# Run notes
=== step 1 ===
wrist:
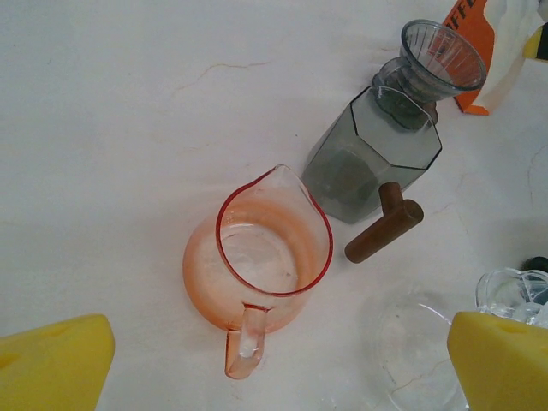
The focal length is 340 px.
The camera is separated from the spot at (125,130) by 11.9 inches.
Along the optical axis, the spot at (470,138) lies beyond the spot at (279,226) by 5.9 inches.
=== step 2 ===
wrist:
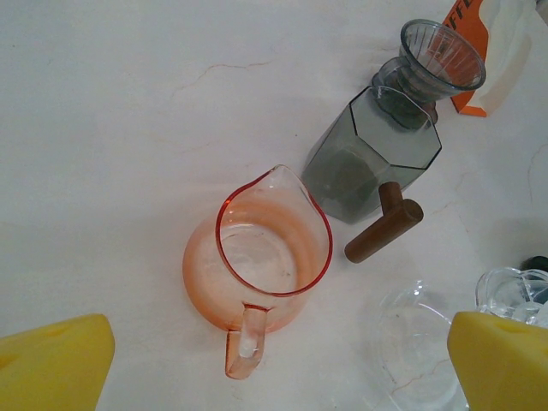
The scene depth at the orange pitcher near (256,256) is 11.3 inches.
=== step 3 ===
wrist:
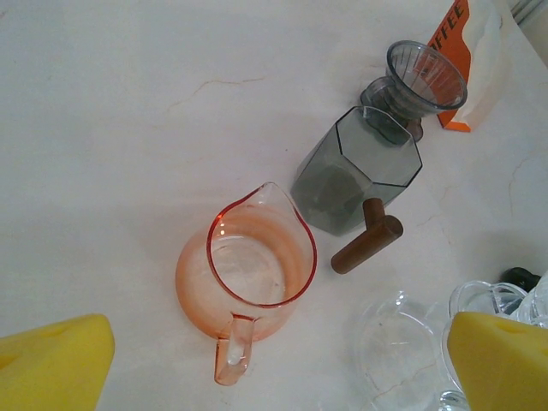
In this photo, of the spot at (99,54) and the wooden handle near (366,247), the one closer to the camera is the wooden handle near (366,247).
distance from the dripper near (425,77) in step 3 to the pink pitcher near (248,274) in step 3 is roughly 13.0 inches
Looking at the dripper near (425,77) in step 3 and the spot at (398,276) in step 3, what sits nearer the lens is the spot at (398,276) in step 3.
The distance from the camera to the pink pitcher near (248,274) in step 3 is 11.7 inches.
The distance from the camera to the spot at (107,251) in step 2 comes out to 10.0 inches.
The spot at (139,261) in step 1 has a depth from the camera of 10.1 inches.
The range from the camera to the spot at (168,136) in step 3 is 13.2 inches.
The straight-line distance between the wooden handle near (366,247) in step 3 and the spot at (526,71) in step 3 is 24.8 inches.
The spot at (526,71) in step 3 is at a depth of 25.3 inches.
